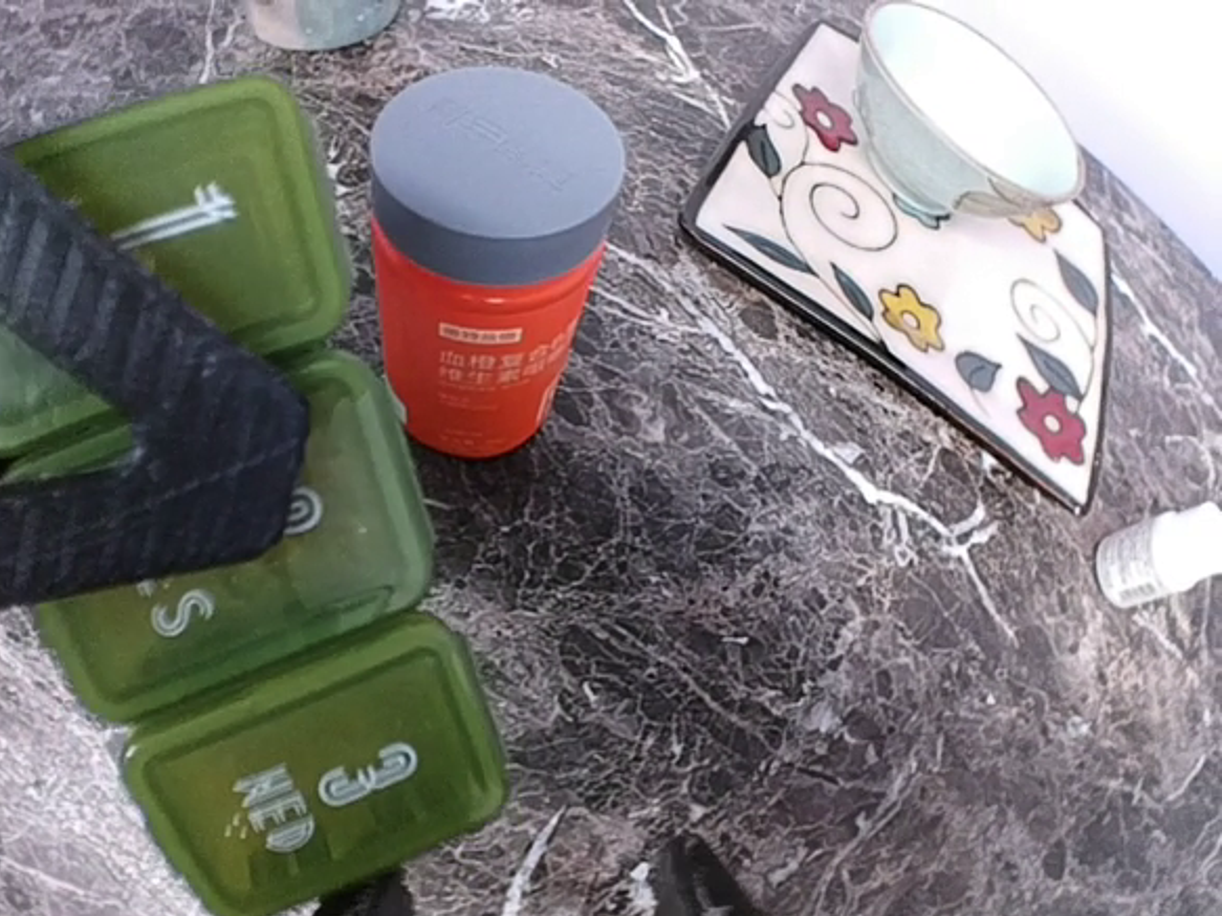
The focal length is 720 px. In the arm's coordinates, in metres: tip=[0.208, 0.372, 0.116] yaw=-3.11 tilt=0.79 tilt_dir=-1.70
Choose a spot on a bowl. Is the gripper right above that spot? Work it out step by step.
Bowl: pixel (954, 116)
Going straight down, the gripper lands at: (476, 808)
Offset right in the picture ≈ 0.213 m
Offset up in the picture ≈ 0.280 m
Picture right, in the arm's axes = (cos(yaw), sin(yaw)) = (cos(-3.11), sin(-3.11)) = (-1.000, -0.032)
Picture up, in the arm's axes = (-sin(yaw), cos(yaw)) = (0.032, -1.000)
Move = offset right × picture right + offset up × picture up = 0.213 × (-1.000, -0.032) + 0.280 × (0.032, -1.000) = (-0.204, -0.287) m
Target = tip + move = (0.208, 0.372) + (-0.204, -0.287) = (0.004, 0.085) m
Length of the move = √((-0.204)² + (-0.287)²) = 0.352 m
Lined up (within 0.02 m)? 0.352 ≥ 0.02, so no
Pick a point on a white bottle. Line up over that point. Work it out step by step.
White bottle: pixel (1153, 564)
Going straight down, the gripper lands at: (476, 808)
Offset right in the picture ≈ 0.266 m
Offset up in the picture ≈ 0.066 m
Picture right, in the arm's axes = (cos(yaw), sin(yaw)) = (cos(-3.11), sin(-3.11)) = (-1.000, -0.032)
Picture up, in the arm's axes = (-sin(yaw), cos(yaw)) = (0.032, -1.000)
Move = offset right × picture right + offset up × picture up = 0.266 × (-1.000, -0.032) + 0.066 × (0.032, -1.000) = (-0.264, -0.075) m
Target = tip + move = (0.208, 0.372) + (-0.264, -0.075) = (-0.056, 0.297) m
Length of the move = √((-0.264)² + (-0.075)²) = 0.274 m
Lined up to begin with (within 0.02 m)? 0.274 ≥ 0.02, so no
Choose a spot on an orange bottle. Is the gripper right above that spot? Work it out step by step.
Orange bottle: pixel (497, 166)
Going straight down, the gripper lands at: (476, 808)
Offset right in the picture ≈ -0.008 m, ignoring height (the point only appears right of the landing spot because of the viewpoint)
Offset up in the picture ≈ 0.120 m
Picture right, in the arm's axes = (cos(yaw), sin(yaw)) = (cos(-3.11), sin(-3.11)) = (-1.000, -0.032)
Picture up, in the arm's axes = (-sin(yaw), cos(yaw)) = (0.032, -1.000)
Move = offset right × picture right + offset up × picture up = -0.008 × (-1.000, -0.032) + 0.120 × (0.032, -1.000) = (0.012, -0.120) m
Target = tip + move = (0.208, 0.372) + (0.012, -0.120) = (0.220, 0.252) m
Length of the move = √(0.012² + (-0.120)²) = 0.121 m
Lined up (within 0.02 m)? 0.121 ≥ 0.02, so no
